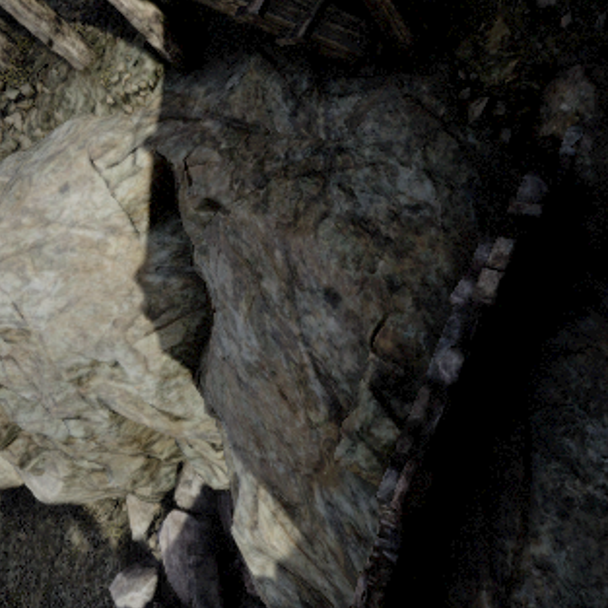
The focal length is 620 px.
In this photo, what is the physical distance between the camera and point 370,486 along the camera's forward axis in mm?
5240

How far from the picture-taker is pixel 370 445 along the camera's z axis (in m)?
4.71

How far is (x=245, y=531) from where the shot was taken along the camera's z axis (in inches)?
264

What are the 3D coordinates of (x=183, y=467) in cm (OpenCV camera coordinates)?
(-215, 296, 1110)

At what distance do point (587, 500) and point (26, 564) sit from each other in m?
15.3

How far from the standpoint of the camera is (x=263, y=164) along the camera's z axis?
6572 mm

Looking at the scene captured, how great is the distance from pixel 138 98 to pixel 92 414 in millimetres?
4726

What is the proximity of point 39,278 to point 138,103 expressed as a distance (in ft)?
9.43

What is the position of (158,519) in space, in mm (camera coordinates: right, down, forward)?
(-2892, 4323, 12244)

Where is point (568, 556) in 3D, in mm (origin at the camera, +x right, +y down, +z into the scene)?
(1594, 1524, 3584)

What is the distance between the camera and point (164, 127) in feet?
26.3

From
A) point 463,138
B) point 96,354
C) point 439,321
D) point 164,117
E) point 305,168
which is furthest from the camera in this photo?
point 96,354

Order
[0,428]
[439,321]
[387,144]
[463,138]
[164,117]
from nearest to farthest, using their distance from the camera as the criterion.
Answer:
[439,321]
[463,138]
[387,144]
[164,117]
[0,428]

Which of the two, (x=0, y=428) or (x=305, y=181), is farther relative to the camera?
(x=0, y=428)

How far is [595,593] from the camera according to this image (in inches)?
135

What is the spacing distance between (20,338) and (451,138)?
7638 millimetres

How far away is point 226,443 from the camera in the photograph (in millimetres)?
7479

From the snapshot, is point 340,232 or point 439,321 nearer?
point 439,321

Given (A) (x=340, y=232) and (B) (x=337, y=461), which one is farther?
(A) (x=340, y=232)

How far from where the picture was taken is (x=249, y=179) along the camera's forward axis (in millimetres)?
6618

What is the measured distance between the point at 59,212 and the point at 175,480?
5.46 m

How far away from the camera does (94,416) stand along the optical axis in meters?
9.73

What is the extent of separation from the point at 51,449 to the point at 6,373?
7.73 feet
